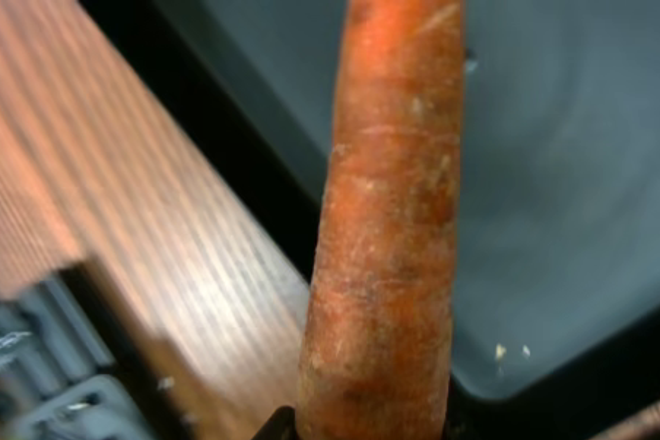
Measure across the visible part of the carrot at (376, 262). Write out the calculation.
Real size ~ 2.6 cm
Endpoints: (316, 259), (453, 267)
Apparent size = sqrt((453 - 316)**2 + (267 - 259)**2) = 137 px
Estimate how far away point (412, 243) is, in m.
0.085
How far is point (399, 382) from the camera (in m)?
0.080
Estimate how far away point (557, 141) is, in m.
0.182
